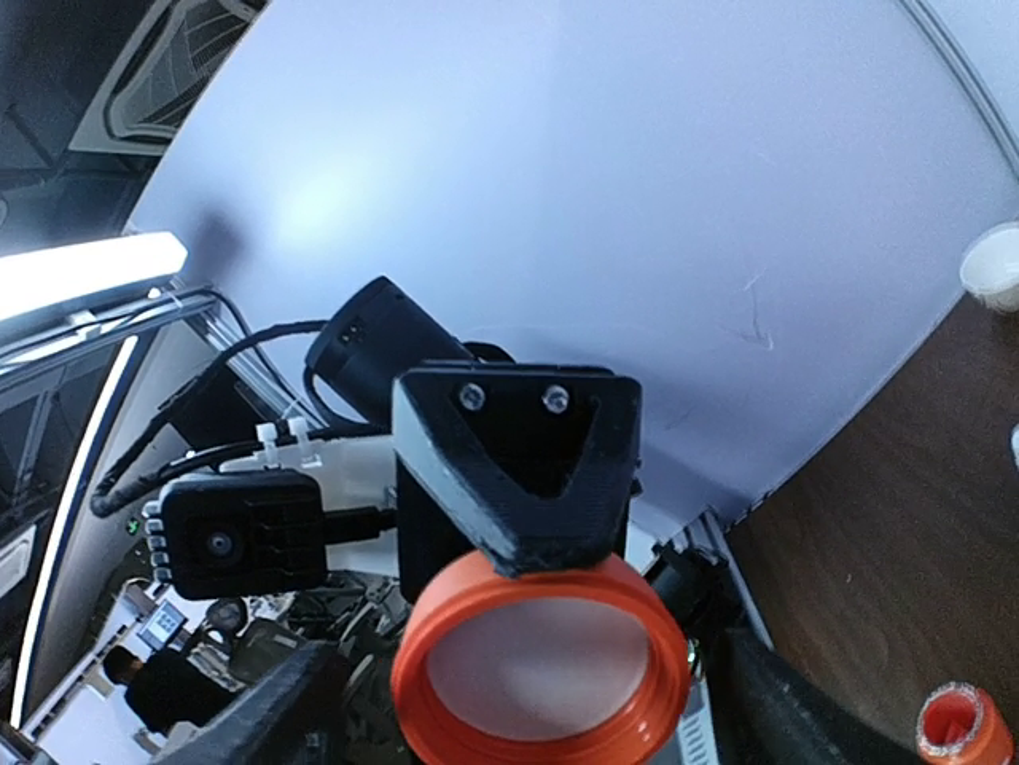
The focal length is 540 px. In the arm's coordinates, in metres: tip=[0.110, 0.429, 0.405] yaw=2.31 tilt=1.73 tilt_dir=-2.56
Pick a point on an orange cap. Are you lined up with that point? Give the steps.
Orange cap: at (468, 590)
Going straight down, the gripper lands at: (525, 668)
Offset right in the picture ≈ 0.012 m, ignoring height (the point only appears left of the landing spot because of the viewpoint)
Offset up in the picture ≈ -0.009 m, ignoring height (the point only appears above the landing spot because of the viewpoint)
Picture right, in the arm's axes = (cos(yaw), sin(yaw)) = (cos(2.31), sin(2.31)) = (-0.674, 0.739)
Picture up, in the arm's axes = (-sin(yaw), cos(yaw)) = (-0.739, -0.674)
Move = offset right × picture right + offset up × picture up = 0.012 × (-0.674, 0.739) + (-0.009) × (-0.739, -0.674) = (-0.001, 0.015) m
Target = tip + move = (0.110, 0.429) + (-0.001, 0.015) = (0.109, 0.444) m
Distance to move = √((-0.001)² + 0.015²) = 0.015 m
Lined up (within 0.02 m)? 0.015 < 0.02, so yes
